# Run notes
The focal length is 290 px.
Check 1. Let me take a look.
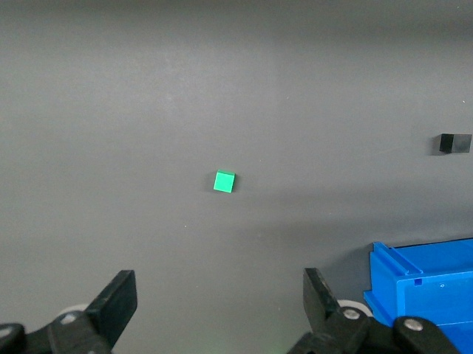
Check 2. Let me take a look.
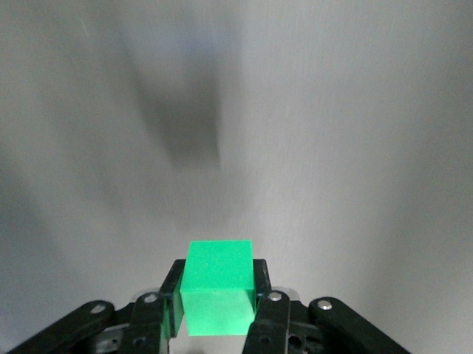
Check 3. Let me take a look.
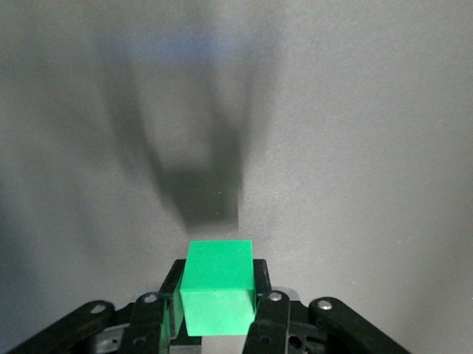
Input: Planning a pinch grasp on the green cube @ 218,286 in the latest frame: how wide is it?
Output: ~3.3 cm
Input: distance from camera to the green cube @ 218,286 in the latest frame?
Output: ~12.8 cm
